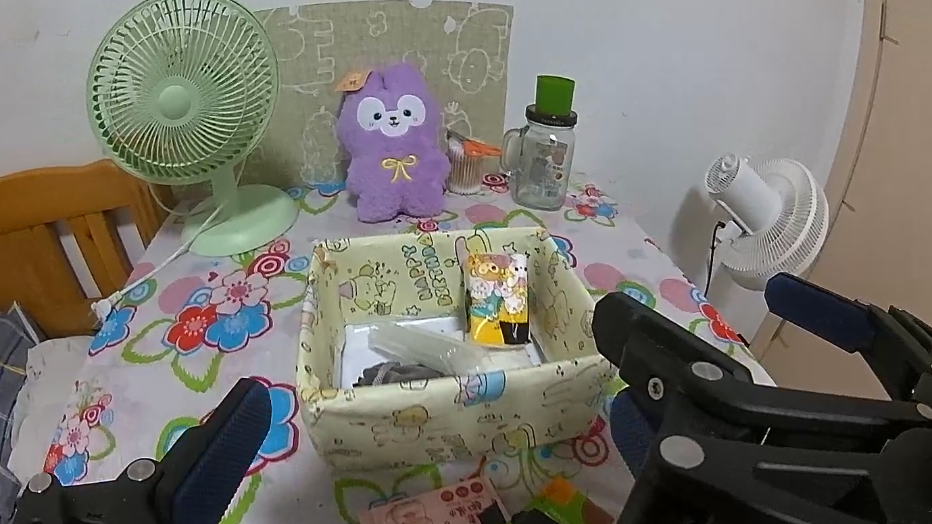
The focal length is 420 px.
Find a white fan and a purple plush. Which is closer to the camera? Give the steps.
White fan: at (776, 205), depth ≈ 60.0 cm
Purple plush: at (390, 122), depth ≈ 51.7 cm
Compare the depths: 51.7 < 60.0
Closer: purple plush
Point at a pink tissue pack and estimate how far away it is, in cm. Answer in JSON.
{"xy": [434, 519], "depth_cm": 23.2}
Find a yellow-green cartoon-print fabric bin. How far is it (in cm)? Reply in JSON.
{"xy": [397, 275], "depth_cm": 34.8}
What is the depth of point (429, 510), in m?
0.236
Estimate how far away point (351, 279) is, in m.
0.344
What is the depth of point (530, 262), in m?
0.365
